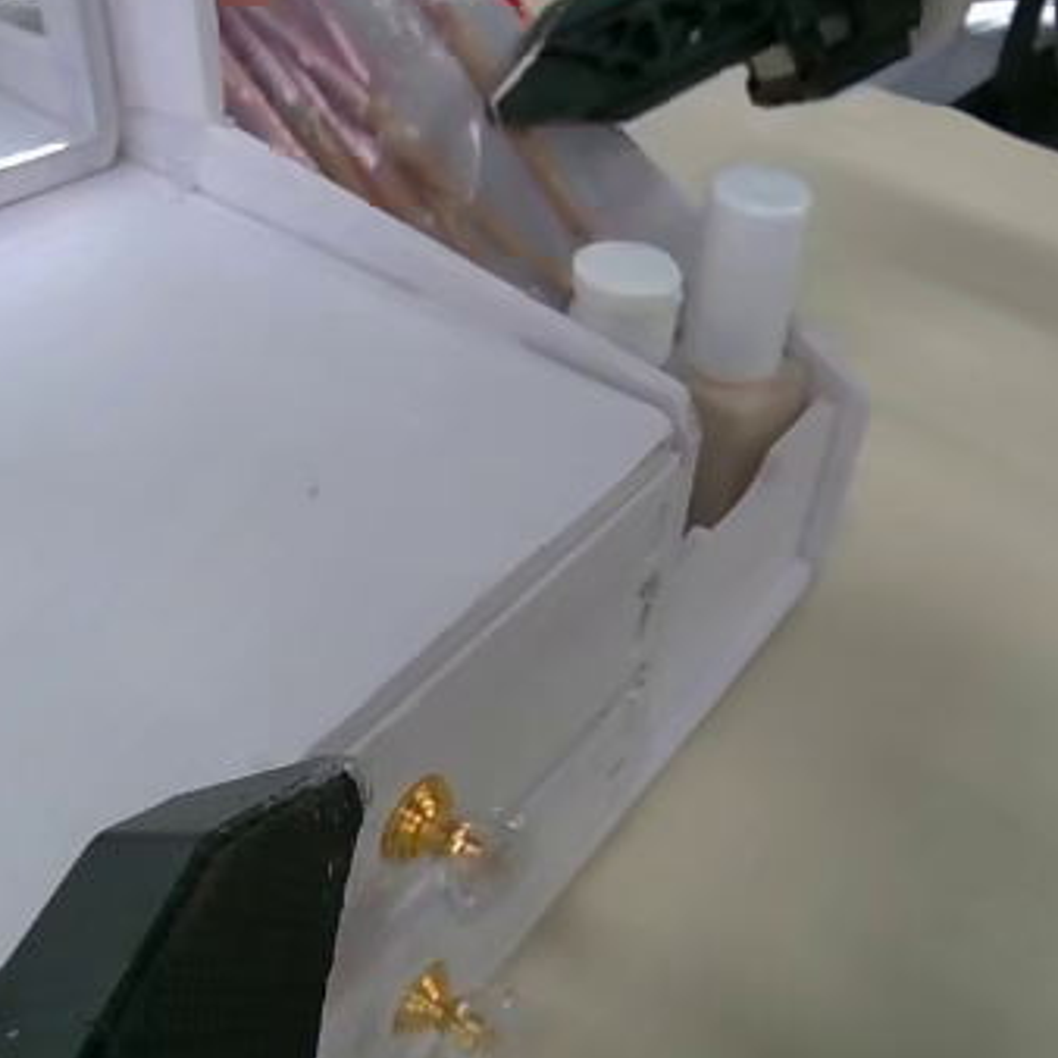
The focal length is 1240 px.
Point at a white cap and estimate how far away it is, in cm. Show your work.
Location: (755, 214)
Edge pixels: (731, 379), (766, 166)
Size in pixels = √((766 − 731)² + (379 − 166)²) = 216 px
Physical size ≈ 4.7 cm
Distance = focal length × physical size / size in pixels = 1240 × 4.7 / 216 = 27.0 cm
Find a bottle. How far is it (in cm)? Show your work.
Location: (749, 392)
Edge pixels: (744, 167), (744, 489)
Size in pixels = 489 − 167 = 322 px
Physical size ≈ 7.4 cm
Distance = focal length × physical size / size in pixels = 1240 × 7.4 / 322 = 28.5 cm
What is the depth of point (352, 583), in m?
0.171
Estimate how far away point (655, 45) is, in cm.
28.2
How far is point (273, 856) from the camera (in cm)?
8.2
